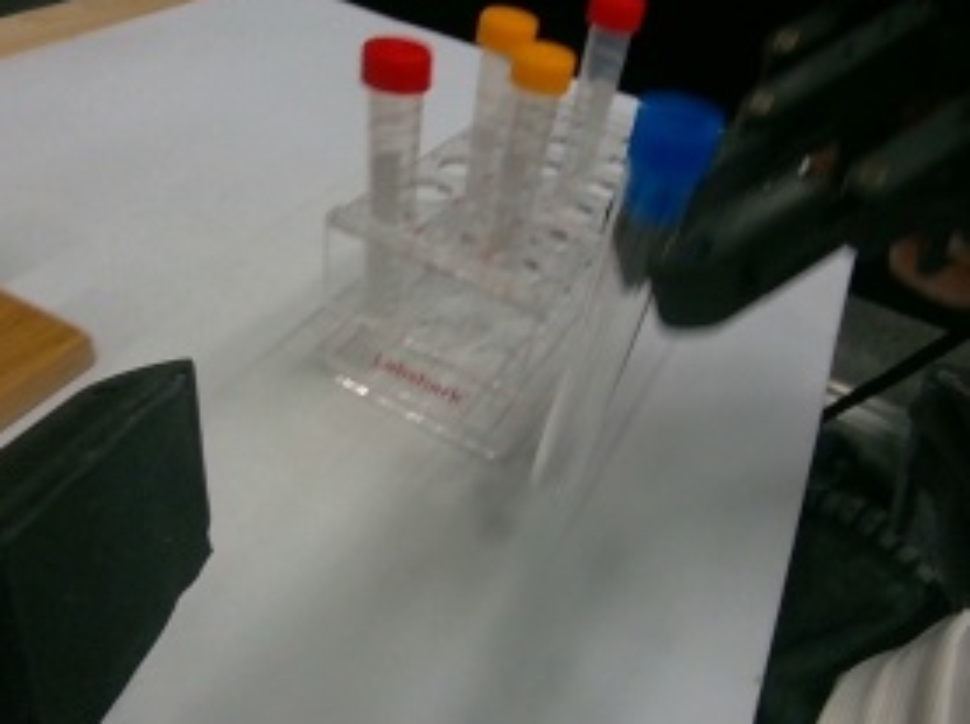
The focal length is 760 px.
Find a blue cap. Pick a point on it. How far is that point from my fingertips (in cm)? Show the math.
Where the fingertips would meet: at (544, 418), depth ≈ 11.4 cm
Blue cap: at (677, 120), depth ≈ 14.0 cm
Ahead = object depth - fingertip depth = 14.0 - 11.4 = 2.6 cm
Right of the fingertips ≈ 2.7 cm
Down from the fingertips ≈ -5.3 cm
Total distance = sqrt(ahead^2 + right^2 + down^2) = sqrt(2.6^2 + 2.7^2 + (-5.3)^2) = 6.5 cm
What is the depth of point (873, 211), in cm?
14.7
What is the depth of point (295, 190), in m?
0.394
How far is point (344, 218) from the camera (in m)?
0.249
